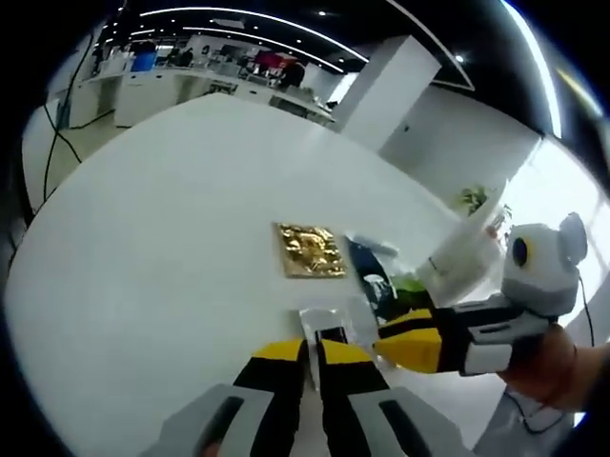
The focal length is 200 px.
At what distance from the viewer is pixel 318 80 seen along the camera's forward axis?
12.005 feet

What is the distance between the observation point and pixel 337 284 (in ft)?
0.582

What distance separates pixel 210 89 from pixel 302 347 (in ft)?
14.682

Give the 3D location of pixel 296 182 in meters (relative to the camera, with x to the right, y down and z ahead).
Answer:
(-0.024, -0.093, 0.280)

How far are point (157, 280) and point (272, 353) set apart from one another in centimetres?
8.8

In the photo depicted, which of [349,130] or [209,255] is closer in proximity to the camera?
[209,255]

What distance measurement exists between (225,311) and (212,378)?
4.4 cm

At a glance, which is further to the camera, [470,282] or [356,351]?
[470,282]

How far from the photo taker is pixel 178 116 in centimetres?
28.4

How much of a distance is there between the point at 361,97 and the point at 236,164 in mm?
2571

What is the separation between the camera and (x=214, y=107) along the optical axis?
41.8 centimetres

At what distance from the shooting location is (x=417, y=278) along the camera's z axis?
0.252m

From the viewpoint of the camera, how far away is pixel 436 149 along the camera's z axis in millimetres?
2250

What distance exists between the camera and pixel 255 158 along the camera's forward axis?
0.914 ft

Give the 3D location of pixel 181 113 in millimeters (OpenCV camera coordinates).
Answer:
(-293, -296, 300)

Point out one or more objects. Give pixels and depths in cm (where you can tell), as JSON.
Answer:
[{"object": "small clear bottle", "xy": [329, 329]}, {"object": "white tube", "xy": [377, 245], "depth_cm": 25.3}, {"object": "white desk", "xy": [162, 248], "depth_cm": 11.7}]

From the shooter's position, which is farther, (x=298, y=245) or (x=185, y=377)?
(x=298, y=245)

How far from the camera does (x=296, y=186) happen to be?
27.2 cm
